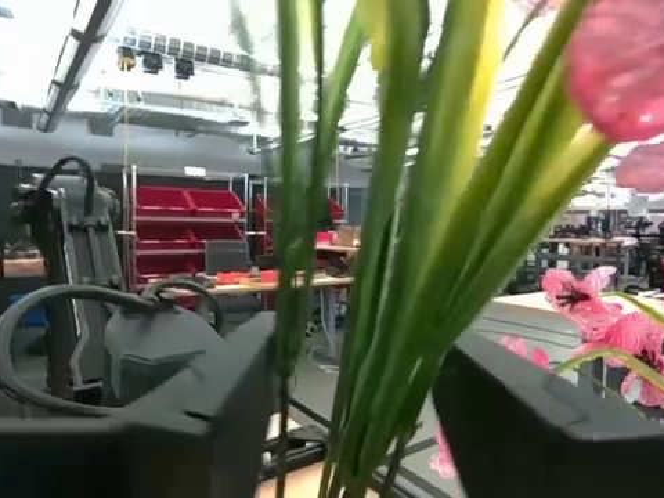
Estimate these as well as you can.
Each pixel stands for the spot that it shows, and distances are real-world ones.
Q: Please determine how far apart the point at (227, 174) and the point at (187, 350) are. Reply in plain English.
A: The estimated distance from the point at (187, 350) to the point at (227, 174) is 456.6cm.
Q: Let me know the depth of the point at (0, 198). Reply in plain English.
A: Judging by eye, the point at (0, 198) is 348.6cm from the camera.
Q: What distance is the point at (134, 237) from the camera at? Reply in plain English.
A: In this image, the depth of the point at (134, 237) is roughly 361.3cm.
